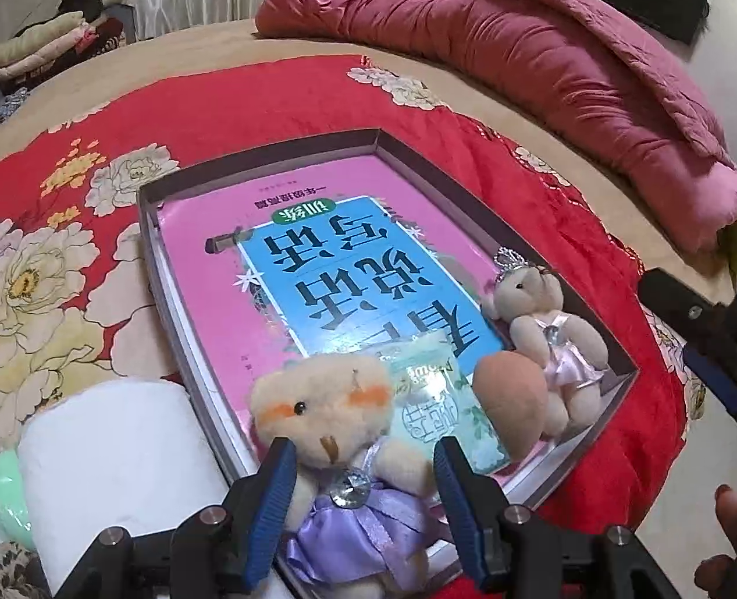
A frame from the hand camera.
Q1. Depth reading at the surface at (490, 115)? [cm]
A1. 51.0 cm.

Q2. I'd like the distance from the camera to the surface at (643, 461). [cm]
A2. 16.8 cm.

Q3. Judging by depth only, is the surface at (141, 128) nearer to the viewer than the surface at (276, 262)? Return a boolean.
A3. False

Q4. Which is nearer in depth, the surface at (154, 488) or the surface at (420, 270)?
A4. The surface at (154, 488).

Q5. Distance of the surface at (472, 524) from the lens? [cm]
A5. 6.9 cm.

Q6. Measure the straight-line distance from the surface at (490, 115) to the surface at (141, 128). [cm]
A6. 51.1 cm.

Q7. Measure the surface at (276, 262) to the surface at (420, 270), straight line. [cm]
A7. 9.5 cm.

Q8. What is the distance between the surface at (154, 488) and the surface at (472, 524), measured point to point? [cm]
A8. 9.0 cm.

